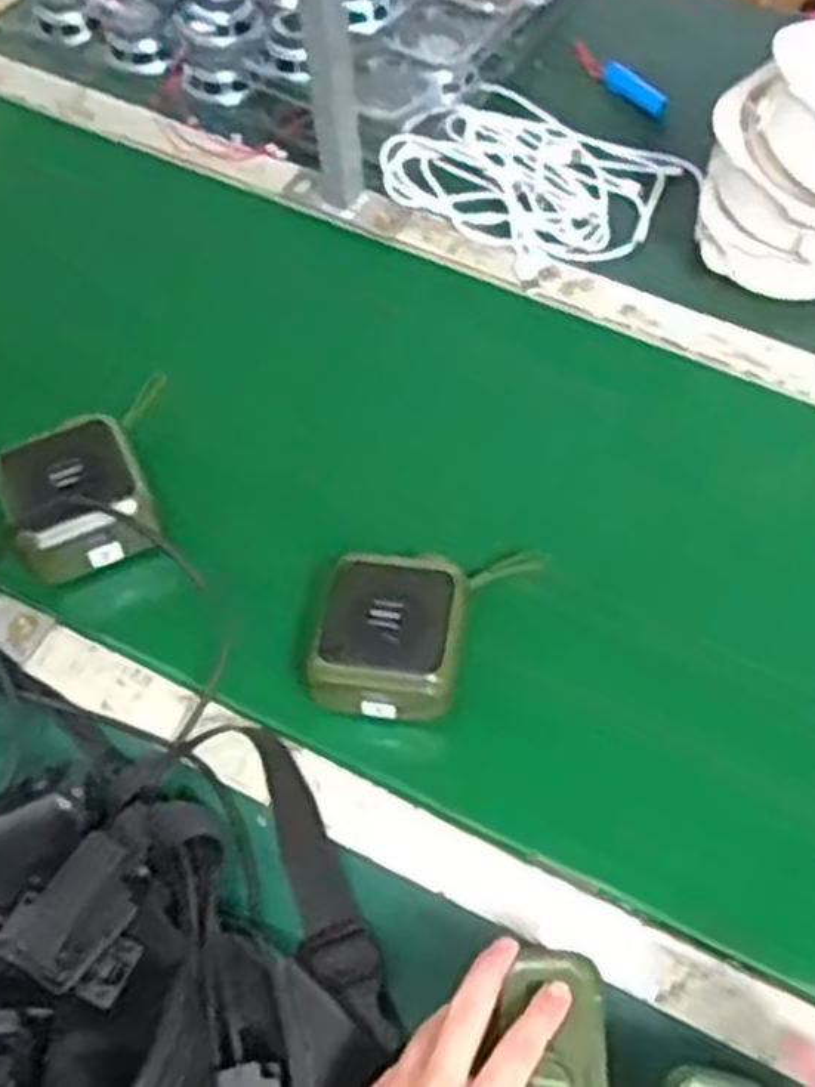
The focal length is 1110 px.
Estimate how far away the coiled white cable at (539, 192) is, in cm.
92.4
